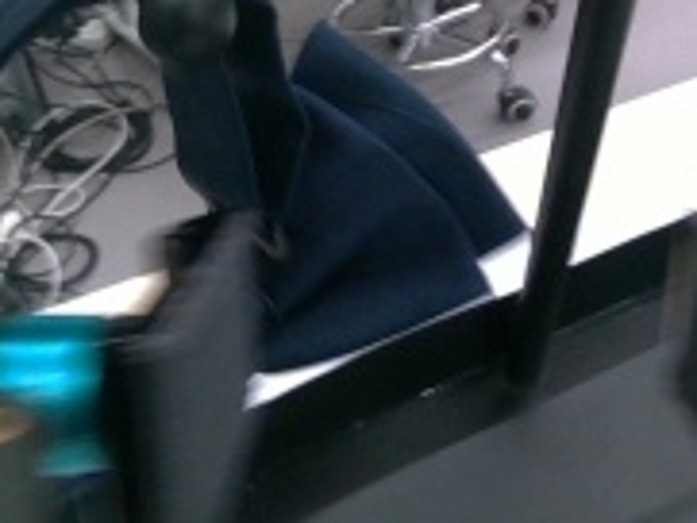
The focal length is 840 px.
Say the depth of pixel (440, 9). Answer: Around 1.73 meters
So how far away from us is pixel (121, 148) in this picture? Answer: Around 1.52 meters
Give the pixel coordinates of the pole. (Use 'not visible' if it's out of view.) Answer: (571, 136)
